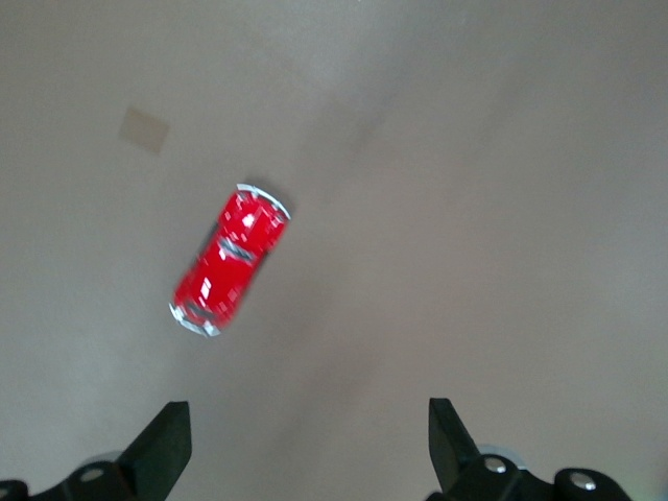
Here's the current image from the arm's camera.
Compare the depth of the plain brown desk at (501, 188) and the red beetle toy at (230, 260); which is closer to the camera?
The nearer to the camera, of the plain brown desk at (501, 188) and the red beetle toy at (230, 260), is the red beetle toy.
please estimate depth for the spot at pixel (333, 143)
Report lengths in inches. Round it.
Along the camera's viewing axis, the spot at pixel (333, 143) is 12 in out.
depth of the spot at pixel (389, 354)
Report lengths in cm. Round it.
The spot at pixel (389, 354) sits 35 cm from the camera.
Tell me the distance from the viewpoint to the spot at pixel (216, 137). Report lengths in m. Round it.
From where the picture was taken, the spot at pixel (216, 137) is about 0.29 m away.
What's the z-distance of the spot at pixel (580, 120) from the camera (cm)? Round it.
The range from the camera to the spot at pixel (580, 120) is 33 cm.
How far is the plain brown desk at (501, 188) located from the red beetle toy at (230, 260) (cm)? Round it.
Measured point to point, the plain brown desk at (501, 188) and the red beetle toy at (230, 260) are 22 cm apart.
